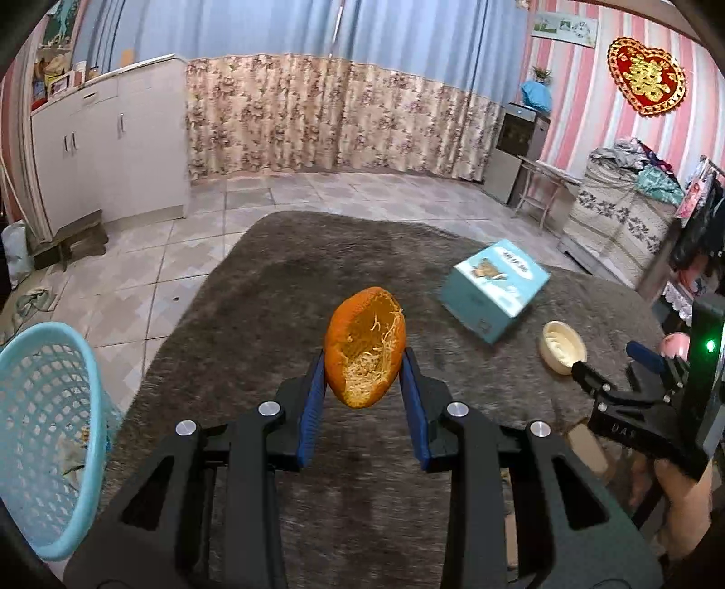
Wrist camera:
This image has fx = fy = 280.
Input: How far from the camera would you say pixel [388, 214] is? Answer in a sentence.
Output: Pixel [388, 214] appears at a camera distance of 1.68 meters.
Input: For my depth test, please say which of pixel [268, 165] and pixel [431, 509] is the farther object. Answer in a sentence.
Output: Of pixel [268, 165] and pixel [431, 509], the camera is farther from pixel [268, 165].
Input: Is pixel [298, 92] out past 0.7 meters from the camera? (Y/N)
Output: Y.
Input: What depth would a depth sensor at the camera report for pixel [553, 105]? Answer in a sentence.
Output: From the lens, pixel [553, 105] is about 1.80 meters away.
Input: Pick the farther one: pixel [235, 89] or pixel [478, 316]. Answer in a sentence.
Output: Of pixel [235, 89] and pixel [478, 316], the one farther from the camera is pixel [235, 89].
